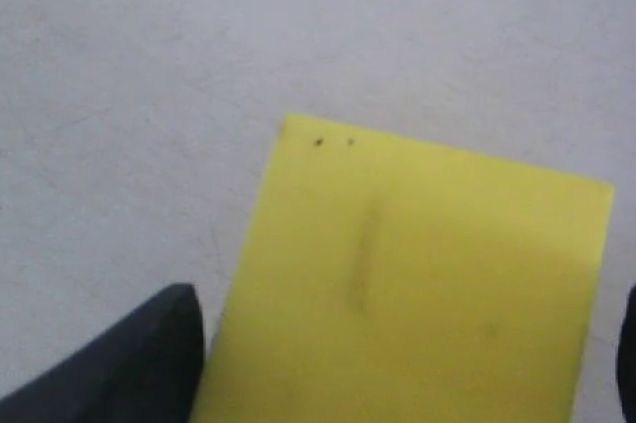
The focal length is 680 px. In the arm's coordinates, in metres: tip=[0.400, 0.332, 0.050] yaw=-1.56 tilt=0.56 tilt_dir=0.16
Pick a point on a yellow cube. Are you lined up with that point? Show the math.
Yellow cube: pixel (394, 368)
Where the gripper would land: (414, 330)
Gap right in the image ≈ -0.003 m
Gap up in the image ≈ -0.005 m
Image right, in the arm's axes = (cos(yaw), sin(yaw)) = (cos(-1.56), sin(-1.56)) = (0.011, -1.000)
Image up, in the arm's axes = (-sin(yaw), cos(yaw)) = (1.000, 0.011)
Move = gap right × image right + gap up × image up = -0.003 × (0.011, -1.000) + (-0.005) × (1.000, 0.011) = (-0.005, 0.003) m
Target = tip + move = (0.400, 0.332) + (-0.005, 0.003) = (0.395, 0.335) m
Distance to move = √((-0.005)² + 0.003²) = 0.006 m
Lined up (within 0.02 m)? 0.006 < 0.02, so yes
